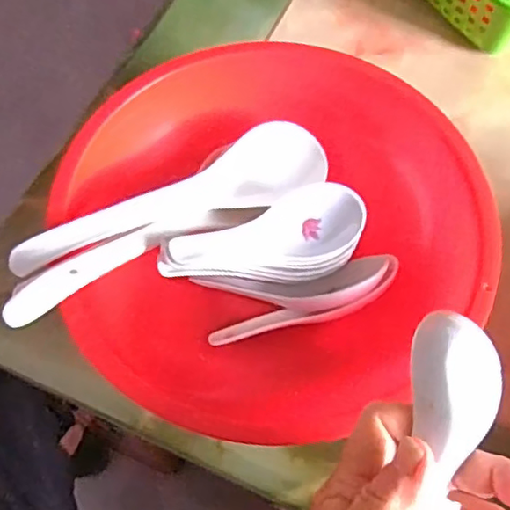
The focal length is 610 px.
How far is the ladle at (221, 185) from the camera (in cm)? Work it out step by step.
Edge pixels: (15, 275), (318, 141)
Actual size ≈ 20.2 cm
Size in pixels = √((318 - 15)² + (275 - 141)²) = 331 px
Distance from the camera = focal length · actual size / size in pixels = 610 · 20.2 / 331 = 37.2 cm
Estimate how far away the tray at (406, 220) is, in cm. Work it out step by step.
Edge pixels: (44, 220), (499, 220)
Actual size ≈ 28.1 cm
Size in pixels = 499 - 44 = 455 px
Distance from the camera = focal length · actual size / size in pixels = 610 · 28.1 / 455 = 37.7 cm
